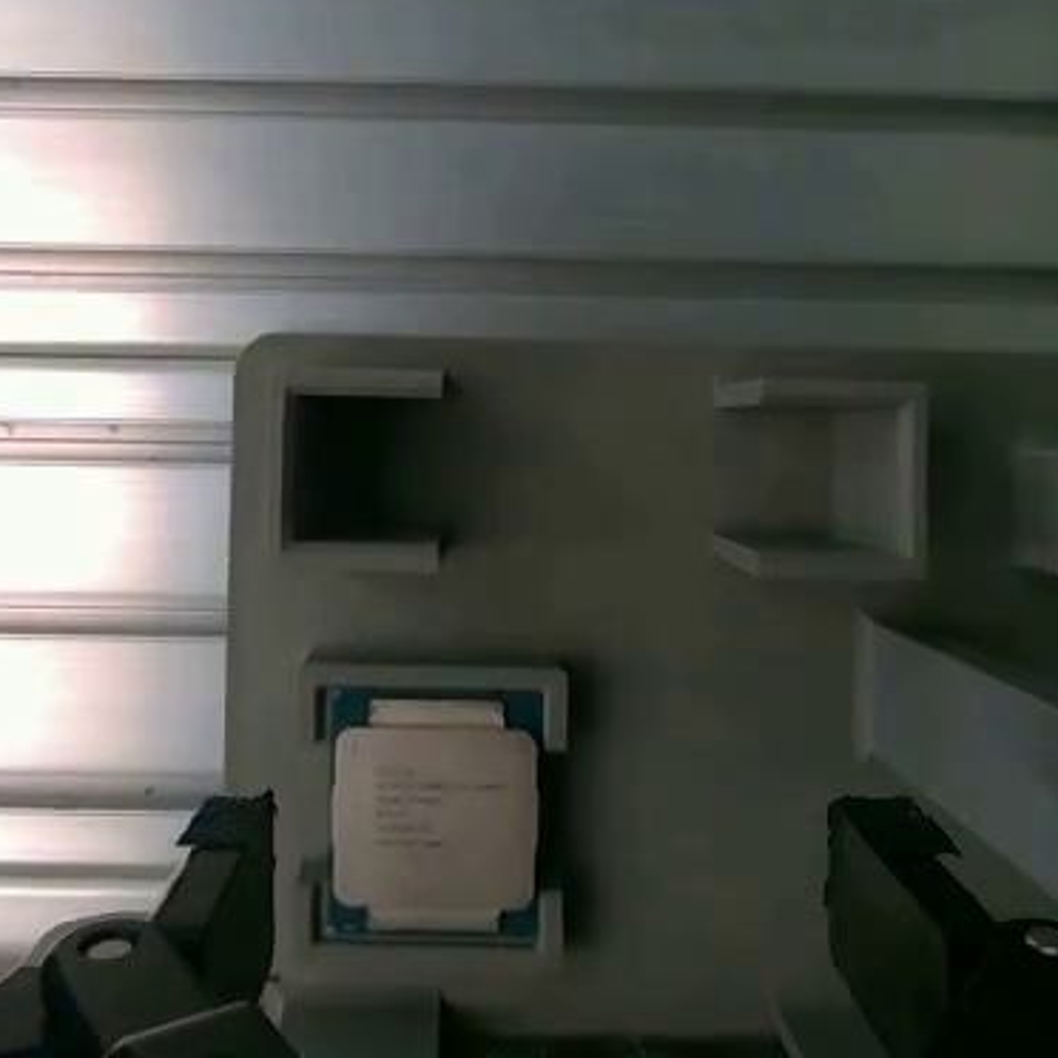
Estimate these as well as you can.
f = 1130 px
### The tray located at [686, 635] to the chip located at [433, 823], how far in millimeters? Reply in plain English.
The distance of the tray from the chip is about 69 millimetres.

### How wide does the hand have to open to take the chip in millimeters? Reply in plain English.
The real width of the chip is roughly 44 millimetres.

### I'd like the distance from the camera to the chip. I need it in millimeters. Reply in plain English.
The depth of the chip is 235 millimetres.

